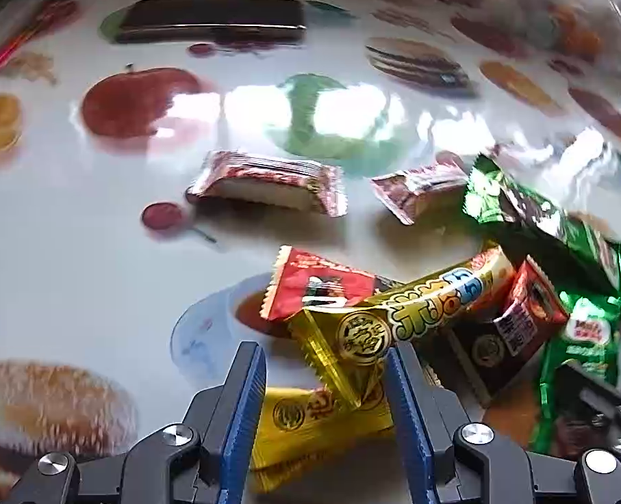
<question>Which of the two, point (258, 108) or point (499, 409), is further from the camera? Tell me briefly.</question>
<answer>Probably point (258, 108).</answer>
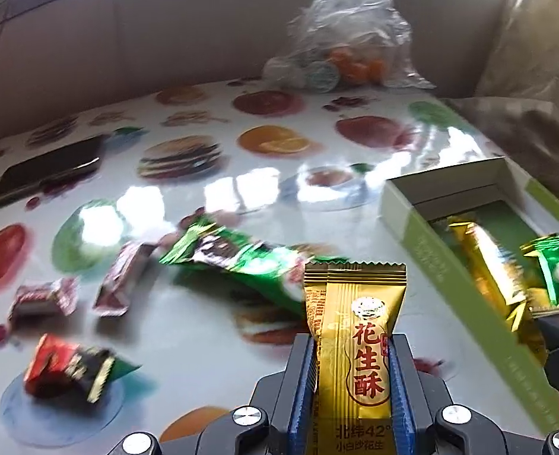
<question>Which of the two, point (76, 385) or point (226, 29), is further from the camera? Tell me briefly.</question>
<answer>Probably point (226, 29).</answer>
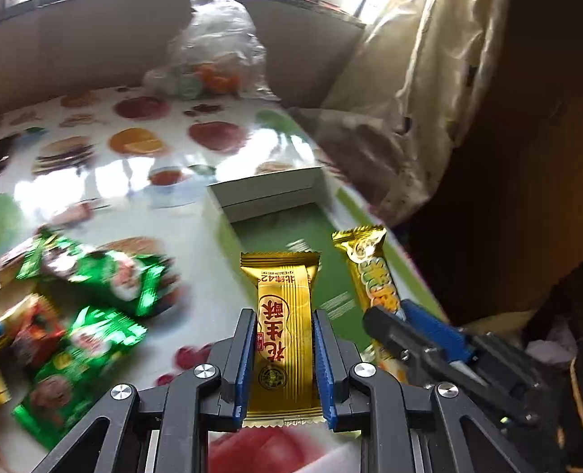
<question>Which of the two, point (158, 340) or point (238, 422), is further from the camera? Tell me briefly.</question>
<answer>Probably point (158, 340).</answer>
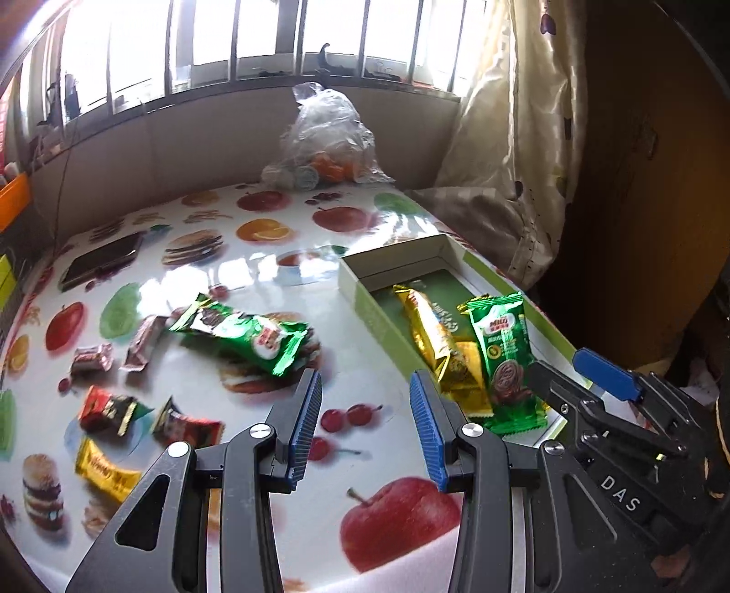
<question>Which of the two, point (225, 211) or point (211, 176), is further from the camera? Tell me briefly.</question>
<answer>Probably point (211, 176).</answer>
